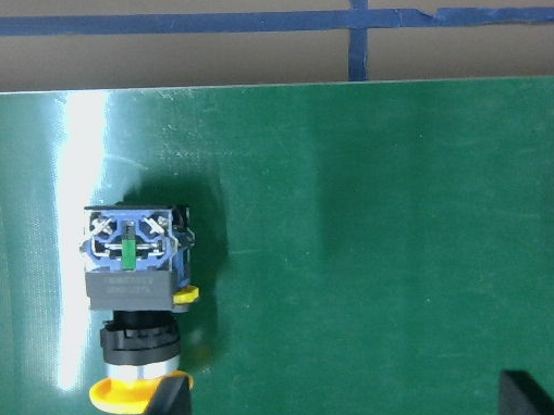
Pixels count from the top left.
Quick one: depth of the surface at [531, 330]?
20.7 cm
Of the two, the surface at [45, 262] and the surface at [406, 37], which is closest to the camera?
the surface at [45, 262]
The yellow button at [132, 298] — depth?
20.0 cm
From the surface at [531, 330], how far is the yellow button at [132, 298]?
16.3 cm
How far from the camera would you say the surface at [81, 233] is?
21.8 cm
